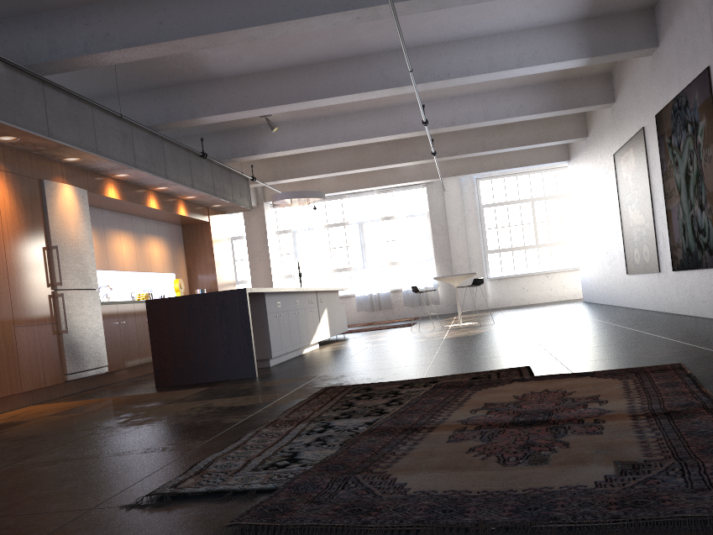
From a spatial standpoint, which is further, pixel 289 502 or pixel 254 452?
pixel 254 452

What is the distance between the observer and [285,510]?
2421mm

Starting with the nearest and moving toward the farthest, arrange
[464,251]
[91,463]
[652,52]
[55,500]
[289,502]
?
[289,502], [55,500], [91,463], [652,52], [464,251]

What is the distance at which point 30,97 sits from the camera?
7578mm

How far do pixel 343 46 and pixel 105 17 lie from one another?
10.4ft

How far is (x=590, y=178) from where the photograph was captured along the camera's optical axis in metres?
15.5

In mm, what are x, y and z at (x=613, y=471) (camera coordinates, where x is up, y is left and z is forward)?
(-669, -843, 2390)

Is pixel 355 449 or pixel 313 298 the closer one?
pixel 355 449

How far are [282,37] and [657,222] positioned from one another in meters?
5.75

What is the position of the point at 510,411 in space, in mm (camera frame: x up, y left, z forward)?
(-745, -793, 3785)

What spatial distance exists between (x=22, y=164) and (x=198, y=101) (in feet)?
9.94

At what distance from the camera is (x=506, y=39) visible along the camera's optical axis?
32.5 feet

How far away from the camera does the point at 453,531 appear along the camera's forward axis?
6.88 ft

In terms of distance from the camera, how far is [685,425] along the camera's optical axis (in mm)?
2952

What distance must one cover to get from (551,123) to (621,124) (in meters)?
3.39

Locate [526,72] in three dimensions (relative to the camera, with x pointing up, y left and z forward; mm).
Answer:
(2618, -2294, 10113)

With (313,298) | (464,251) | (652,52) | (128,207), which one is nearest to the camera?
(652,52)

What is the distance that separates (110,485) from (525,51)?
8287 mm

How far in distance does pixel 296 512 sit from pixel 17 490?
5.72ft

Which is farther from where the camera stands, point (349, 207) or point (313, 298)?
point (349, 207)

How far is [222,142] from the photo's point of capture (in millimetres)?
13523

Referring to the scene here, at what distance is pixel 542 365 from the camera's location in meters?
5.86

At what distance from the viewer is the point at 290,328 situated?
10.1 m
